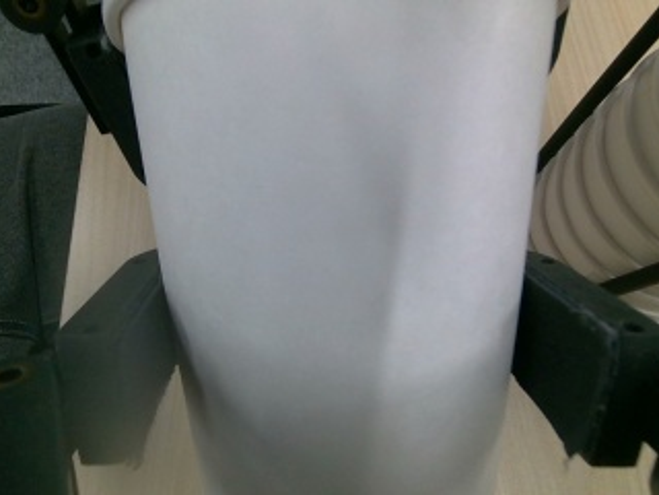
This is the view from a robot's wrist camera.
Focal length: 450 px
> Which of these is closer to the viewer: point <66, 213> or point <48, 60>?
Point <66, 213> is the nearer one.
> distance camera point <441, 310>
Somewhere near 6.3cm.
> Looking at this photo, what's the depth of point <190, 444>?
That's 19.4cm.
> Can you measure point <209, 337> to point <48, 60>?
The distance is about 122.5cm.
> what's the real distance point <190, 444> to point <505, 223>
Best guess: 18.1cm.
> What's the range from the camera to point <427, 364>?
6.5cm, roughly.
